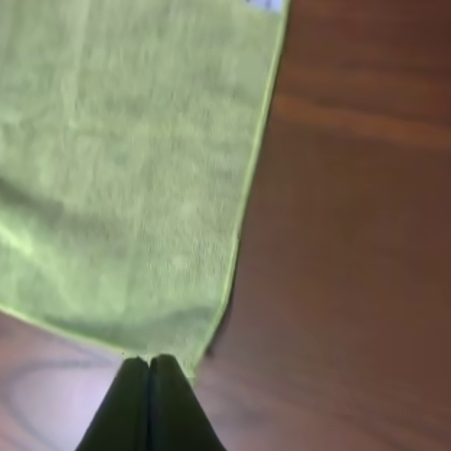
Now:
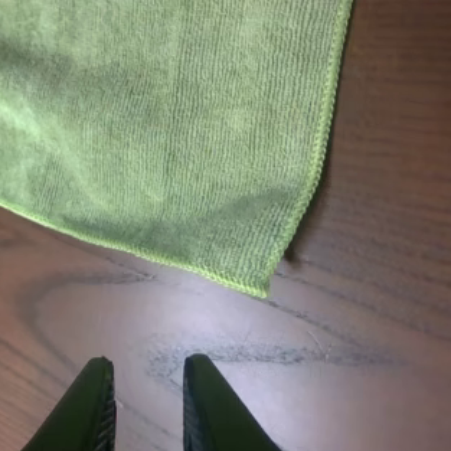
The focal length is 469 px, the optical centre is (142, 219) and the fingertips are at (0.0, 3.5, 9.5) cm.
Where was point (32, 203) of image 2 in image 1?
[19, 304]
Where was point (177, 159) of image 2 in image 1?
[137, 283]
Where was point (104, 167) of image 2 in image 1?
[83, 284]
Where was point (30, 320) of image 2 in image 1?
[6, 398]
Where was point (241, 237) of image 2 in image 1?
[179, 336]
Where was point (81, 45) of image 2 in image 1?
[71, 198]
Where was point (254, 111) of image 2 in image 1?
[189, 258]
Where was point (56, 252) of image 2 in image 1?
[33, 344]
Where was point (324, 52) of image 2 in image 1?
[231, 229]
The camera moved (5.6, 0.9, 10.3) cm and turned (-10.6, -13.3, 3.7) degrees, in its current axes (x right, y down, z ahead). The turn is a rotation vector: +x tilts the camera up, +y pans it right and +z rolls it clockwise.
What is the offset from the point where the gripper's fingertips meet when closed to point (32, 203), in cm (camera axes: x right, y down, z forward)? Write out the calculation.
Match in image 1: (19, 304)
Lens distortion: small
Without the rotation = (19, 304) rotated by (10.6, 13.3, -3.7) degrees = (135, 219)
Disparity in x = 135 - 32 = 103 px
Pixels from centre = 135 - 142 = -7 px
Depth = (focal length * move right - pixels from centre * move ahead) / disparity = (469 * 5.6 - (-7) * 10.3) / 103 = (2626.4 - (-72.1)) / 103 = 2698.5 / 103 = 26.2 cm
Right of the camera = (x - centre x) * depth / focal length = (32 - 142) * 26.2 / 469 = -6.1 cm
Down from the camera = (y - centre y) * depth / focal length = (203 - 219) * 26.2 / 469 = -0.9 cm
Offset = (right, down, depth) - fingertips = (-6.1, -0.9, 26.2) - (0.0, 3.5, 9.5) = (-6.1, -4.4, 16.7) cm
Would closing now pinch that exact spot? no
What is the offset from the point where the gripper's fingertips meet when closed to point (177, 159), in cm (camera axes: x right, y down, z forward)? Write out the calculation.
Match in image 1: (137, 283)
Lens distortion: small
Without the rotation = (137, 283) rotated by (10.6, 13.3, -3.7) degrees = (249, 193)
Disparity in x = 249 - 177 = 72 px
Pixels from centre = 249 - 142 = 107 px
Depth = (focal length * move right - pixels from centre * move ahead) / disparity = (469 * 5.6 - 107 * 10.3) / 72 = (2626.4 - 1102.1) / 72 = 1524.3 / 72 = 21.2 cm
Right of the camera = (x - centre x) * depth / focal length = (177 - 142) * 21.2 / 469 = 1.6 cm
Down from the camera = (y - centre y) * depth / focal length = (159 - 219) * 21.2 / 469 = -2.7 cm
Offset = (right, down, depth) - fingertips = (1.6, -2.7, 21.2) - (0.0, 3.5, 9.5) = (1.6, -6.2, 11.7) cm
Would closing now pinch that exact spot? no
